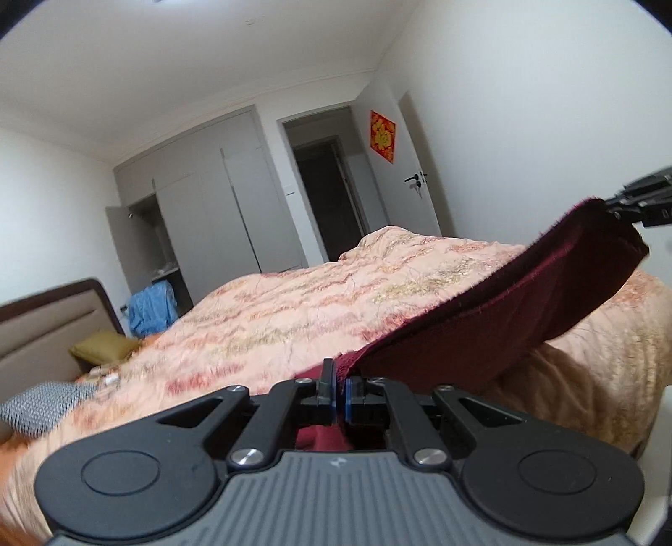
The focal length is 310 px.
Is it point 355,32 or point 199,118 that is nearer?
point 355,32

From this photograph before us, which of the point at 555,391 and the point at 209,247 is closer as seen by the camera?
the point at 555,391

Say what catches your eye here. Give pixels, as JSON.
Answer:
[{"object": "dark red garment", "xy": [496, 319]}]

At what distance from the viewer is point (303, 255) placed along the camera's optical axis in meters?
3.20

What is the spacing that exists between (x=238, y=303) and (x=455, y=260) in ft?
3.69

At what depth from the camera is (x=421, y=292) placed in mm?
834

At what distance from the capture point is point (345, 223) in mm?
4797

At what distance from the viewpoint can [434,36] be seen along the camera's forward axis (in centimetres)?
177.8

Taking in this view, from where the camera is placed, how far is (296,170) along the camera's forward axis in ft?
10.02

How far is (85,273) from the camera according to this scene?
1.93 meters

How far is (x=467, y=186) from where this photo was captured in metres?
2.43

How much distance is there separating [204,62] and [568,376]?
10.284 ft

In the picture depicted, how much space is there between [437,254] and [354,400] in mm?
1068

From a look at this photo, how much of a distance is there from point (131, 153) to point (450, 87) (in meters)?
3.30

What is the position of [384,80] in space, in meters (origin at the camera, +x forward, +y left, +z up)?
(2.278, -0.386, 1.871)

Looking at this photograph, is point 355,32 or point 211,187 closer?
point 355,32

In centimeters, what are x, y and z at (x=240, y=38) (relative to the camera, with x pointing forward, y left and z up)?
(186.8, 84.3, 213.2)

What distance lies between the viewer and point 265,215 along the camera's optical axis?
3.06 metres
